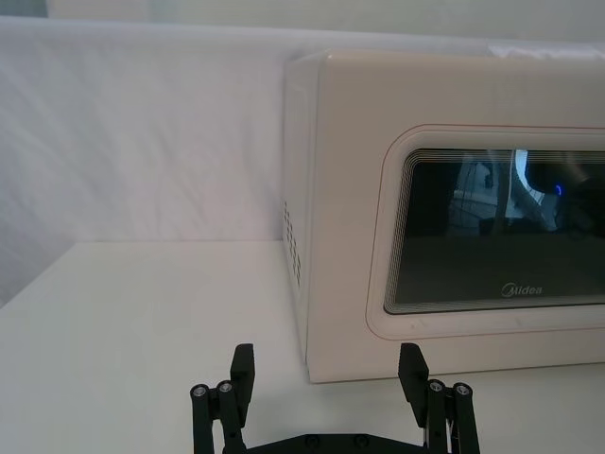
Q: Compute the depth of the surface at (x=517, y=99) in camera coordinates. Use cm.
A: 22.1
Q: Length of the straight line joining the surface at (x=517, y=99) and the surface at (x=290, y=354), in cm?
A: 27.4
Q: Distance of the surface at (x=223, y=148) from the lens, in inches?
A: 20.2
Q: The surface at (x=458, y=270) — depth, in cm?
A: 27.4
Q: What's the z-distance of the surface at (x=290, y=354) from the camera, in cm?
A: 35.3
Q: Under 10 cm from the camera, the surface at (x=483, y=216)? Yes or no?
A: No
